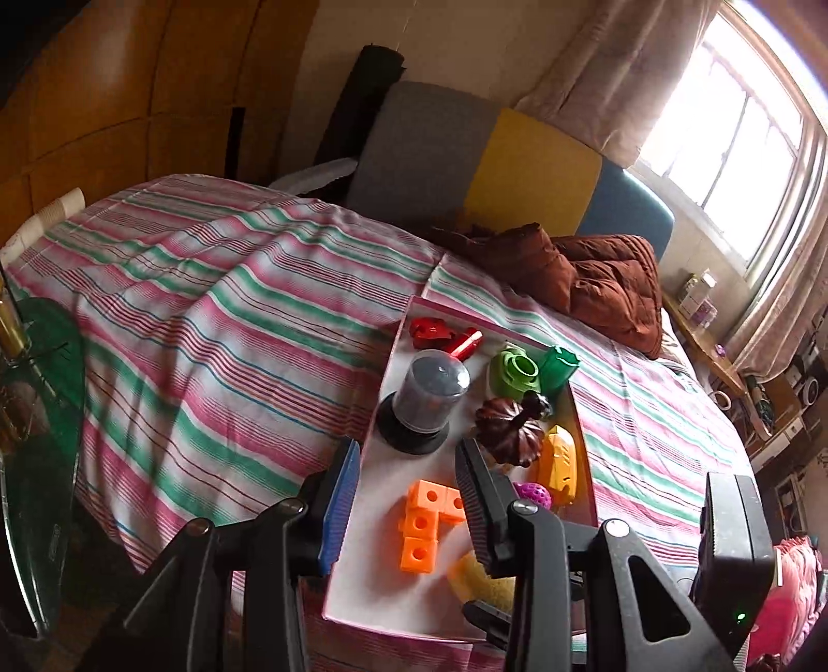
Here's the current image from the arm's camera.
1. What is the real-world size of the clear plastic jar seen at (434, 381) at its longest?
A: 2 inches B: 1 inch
A: 2 inches
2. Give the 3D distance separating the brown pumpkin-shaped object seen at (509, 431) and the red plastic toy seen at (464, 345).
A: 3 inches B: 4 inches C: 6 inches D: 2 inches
B: 4 inches
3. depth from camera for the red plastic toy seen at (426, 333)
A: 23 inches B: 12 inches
B: 12 inches
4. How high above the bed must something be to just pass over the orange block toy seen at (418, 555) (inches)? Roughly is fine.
1 inch
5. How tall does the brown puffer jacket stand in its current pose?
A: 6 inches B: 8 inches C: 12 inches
A: 6 inches
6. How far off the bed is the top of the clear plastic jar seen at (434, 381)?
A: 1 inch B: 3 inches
B: 3 inches
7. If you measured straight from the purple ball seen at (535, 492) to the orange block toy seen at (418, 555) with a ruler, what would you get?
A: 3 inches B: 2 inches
A: 3 inches
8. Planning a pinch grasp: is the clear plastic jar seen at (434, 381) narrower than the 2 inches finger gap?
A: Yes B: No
A: Yes
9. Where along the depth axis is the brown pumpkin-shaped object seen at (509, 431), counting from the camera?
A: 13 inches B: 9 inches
B: 9 inches
